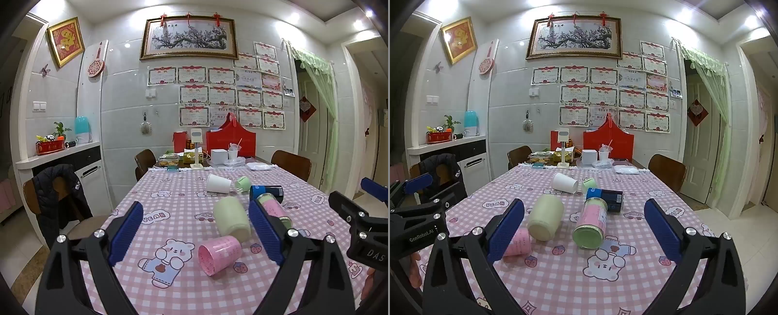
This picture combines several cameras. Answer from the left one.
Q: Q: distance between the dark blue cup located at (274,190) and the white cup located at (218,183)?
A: 20.7 cm
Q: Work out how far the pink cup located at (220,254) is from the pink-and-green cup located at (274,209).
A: 18.2 cm
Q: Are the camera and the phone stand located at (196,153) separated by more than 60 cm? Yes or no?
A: yes
